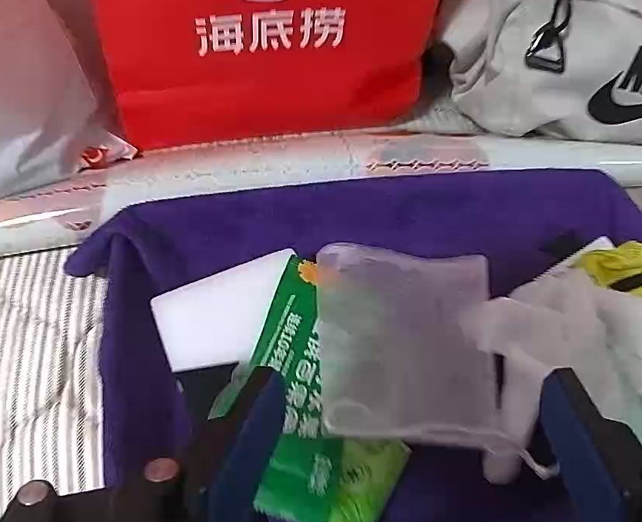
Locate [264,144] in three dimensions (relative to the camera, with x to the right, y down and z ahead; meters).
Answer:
(-0.039, -0.076, 0.307)

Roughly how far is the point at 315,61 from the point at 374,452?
0.798ft

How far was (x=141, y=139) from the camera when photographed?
32.9cm

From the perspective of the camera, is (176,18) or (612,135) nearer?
(176,18)

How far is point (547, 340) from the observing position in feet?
0.610

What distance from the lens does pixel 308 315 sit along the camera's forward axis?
0.707 feet

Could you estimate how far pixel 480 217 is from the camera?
11.34 inches

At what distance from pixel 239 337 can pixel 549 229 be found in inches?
8.43

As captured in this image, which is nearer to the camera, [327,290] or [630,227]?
[327,290]

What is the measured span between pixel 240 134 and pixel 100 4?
0.142m

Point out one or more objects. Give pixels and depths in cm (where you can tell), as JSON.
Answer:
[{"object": "sheer mesh pouch", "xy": [403, 343]}, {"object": "green packet", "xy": [299, 411], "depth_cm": 18.5}, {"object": "purple towel", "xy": [360, 219], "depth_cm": 27.8}]

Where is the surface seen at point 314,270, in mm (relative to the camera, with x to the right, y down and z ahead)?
(-3, 5, 237)

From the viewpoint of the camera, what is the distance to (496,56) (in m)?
0.314

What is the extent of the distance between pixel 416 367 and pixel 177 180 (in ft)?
0.568

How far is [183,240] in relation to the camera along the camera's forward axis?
0.259 meters

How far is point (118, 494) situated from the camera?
0.072 meters

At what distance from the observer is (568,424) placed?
0.088 m

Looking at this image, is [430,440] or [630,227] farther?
[630,227]
